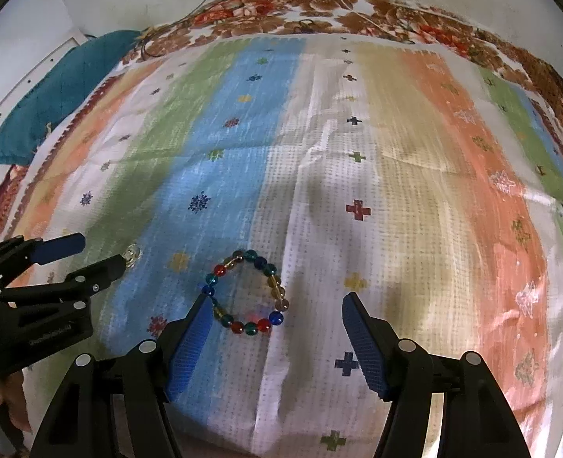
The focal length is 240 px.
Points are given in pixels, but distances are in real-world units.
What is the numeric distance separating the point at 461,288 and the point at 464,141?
188mm

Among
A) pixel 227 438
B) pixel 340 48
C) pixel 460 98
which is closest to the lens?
pixel 227 438

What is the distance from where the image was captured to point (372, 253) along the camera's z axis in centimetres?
16.7

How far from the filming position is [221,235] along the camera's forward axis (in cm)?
19.4

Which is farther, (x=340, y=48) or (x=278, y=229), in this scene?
(x=340, y=48)

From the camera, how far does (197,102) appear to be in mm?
304

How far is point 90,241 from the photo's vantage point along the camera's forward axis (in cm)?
20.8

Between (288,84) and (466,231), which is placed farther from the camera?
(288,84)

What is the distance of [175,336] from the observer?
0.081 meters

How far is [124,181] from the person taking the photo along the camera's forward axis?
0.817 feet

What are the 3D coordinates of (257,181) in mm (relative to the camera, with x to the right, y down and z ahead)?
(-22, -43, 215)

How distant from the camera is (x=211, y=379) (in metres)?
0.140

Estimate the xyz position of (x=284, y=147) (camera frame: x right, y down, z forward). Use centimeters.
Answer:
(0.3, -8.0, 22.9)

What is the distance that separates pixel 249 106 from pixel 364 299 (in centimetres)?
25.8

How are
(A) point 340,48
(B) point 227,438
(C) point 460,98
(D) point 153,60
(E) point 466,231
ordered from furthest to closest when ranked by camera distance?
(D) point 153,60, (A) point 340,48, (C) point 460,98, (E) point 466,231, (B) point 227,438

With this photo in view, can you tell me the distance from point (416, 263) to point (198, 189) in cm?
20.2

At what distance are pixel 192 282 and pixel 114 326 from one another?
8.8 cm

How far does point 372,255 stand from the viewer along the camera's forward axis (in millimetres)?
167

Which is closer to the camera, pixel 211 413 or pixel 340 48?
pixel 211 413

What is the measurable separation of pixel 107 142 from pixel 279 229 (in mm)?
334

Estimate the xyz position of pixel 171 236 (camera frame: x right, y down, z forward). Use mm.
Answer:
(-99, 6, 202)

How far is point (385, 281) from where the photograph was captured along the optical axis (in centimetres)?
15.7

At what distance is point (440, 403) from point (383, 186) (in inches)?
7.04
